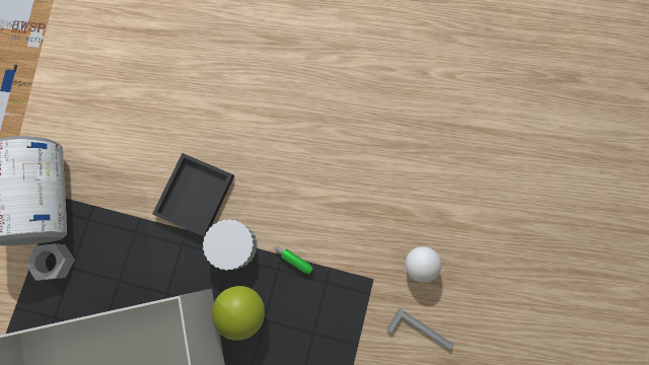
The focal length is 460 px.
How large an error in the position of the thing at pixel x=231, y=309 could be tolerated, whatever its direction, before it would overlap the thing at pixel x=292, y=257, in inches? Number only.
2

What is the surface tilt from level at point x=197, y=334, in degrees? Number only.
90

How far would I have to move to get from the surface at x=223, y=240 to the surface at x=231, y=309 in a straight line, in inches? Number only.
3

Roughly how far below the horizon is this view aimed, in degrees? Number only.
80

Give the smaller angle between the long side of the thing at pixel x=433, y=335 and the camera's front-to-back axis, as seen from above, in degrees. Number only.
56

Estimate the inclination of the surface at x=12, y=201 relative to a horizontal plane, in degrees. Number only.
12

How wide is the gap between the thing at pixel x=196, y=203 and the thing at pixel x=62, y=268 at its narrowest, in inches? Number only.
4

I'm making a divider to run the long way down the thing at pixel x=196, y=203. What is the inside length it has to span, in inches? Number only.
3

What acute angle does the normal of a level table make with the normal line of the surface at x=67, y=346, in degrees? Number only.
0

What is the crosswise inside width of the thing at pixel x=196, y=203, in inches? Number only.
2

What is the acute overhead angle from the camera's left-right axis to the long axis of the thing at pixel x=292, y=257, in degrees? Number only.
33

